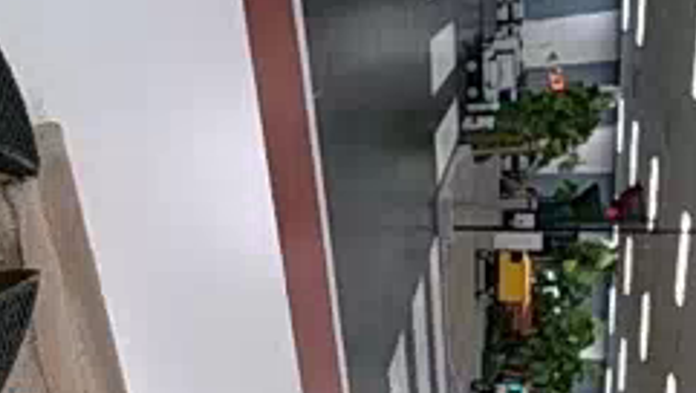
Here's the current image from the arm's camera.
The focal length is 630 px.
Input: What depth would a depth sensor at the camera report for the spot at [229, 368] in m? Answer in a sentence.
Output: By my estimate, the spot at [229, 368] is 0.36 m from the camera.
Input: What depth would a depth sensor at the camera report for the spot at [397, 261] in m? Answer in a sentence.
Output: By my estimate, the spot at [397, 261] is 4.81 m from the camera.
Input: What depth would a depth sensor at the camera report for the spot at [350, 145] in m? Answer in a sentence.
Output: By my estimate, the spot at [350, 145] is 3.68 m from the camera.
Input: What depth would a depth sensor at the camera report for the spot at [683, 327] in m? Answer in a sentence.
Output: By my estimate, the spot at [683, 327] is 8.29 m from the camera.
Input: What depth would a depth sensor at the camera report for the spot at [376, 391] in m? Answer in a sentence.
Output: By my estimate, the spot at [376, 391] is 4.20 m from the camera.
